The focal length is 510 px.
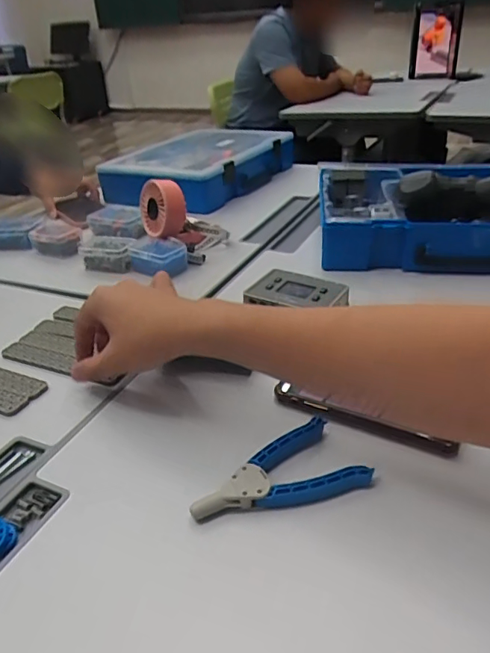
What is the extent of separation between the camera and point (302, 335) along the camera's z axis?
1.213 ft

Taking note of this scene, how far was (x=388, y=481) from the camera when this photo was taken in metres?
0.38

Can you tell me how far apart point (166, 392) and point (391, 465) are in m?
0.21

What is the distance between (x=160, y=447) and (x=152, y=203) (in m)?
0.42

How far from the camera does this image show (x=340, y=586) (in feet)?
1.11

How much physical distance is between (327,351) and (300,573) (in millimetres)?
150

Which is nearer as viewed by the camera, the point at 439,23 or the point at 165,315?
the point at 165,315

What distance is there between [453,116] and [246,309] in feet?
4.66

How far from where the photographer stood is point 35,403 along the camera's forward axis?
1.581ft

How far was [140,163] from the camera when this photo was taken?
940mm

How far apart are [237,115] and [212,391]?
1800 millimetres

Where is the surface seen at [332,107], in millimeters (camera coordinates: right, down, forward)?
(299, -751, 1763)

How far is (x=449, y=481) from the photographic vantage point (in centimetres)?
38.3

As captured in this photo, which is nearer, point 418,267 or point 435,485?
point 435,485

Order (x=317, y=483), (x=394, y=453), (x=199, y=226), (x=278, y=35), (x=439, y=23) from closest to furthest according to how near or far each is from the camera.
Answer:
(x=317, y=483)
(x=394, y=453)
(x=199, y=226)
(x=278, y=35)
(x=439, y=23)

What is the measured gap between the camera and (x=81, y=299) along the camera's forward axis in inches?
26.09

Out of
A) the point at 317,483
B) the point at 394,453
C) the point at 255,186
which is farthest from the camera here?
the point at 255,186

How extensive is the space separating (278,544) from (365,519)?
0.07m

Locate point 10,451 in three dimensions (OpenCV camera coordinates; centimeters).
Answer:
(-19.8, 10.5, 43.2)

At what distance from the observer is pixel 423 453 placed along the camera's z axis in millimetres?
404

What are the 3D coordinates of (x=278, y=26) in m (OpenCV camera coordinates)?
(0.121, -1.064, 1.822)

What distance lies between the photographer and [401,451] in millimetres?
407

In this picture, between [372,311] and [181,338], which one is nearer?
[372,311]
